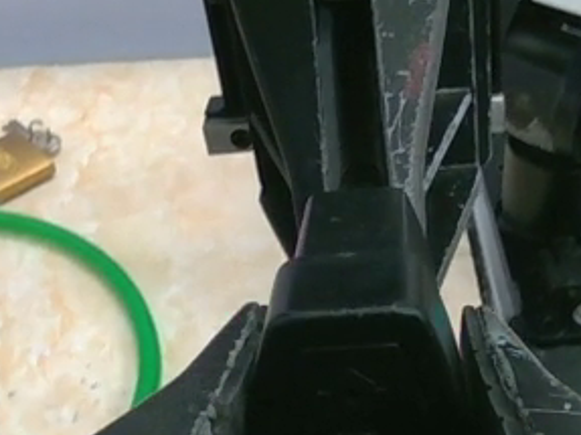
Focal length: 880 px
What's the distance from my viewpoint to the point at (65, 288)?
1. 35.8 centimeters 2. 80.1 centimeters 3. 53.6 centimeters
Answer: 3.
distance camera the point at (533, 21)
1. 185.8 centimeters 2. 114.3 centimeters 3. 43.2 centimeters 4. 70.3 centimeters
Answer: 3.
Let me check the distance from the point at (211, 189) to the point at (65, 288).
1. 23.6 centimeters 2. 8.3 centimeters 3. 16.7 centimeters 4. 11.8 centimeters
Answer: 4.
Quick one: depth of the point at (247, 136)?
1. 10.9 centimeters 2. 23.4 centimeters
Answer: 2.
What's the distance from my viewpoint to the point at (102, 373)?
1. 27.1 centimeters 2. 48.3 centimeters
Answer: 2.
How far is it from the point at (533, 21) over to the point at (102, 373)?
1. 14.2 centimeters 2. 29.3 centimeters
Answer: 2.
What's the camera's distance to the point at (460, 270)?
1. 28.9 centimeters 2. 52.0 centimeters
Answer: 2.
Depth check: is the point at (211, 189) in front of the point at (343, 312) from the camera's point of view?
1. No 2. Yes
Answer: 1.
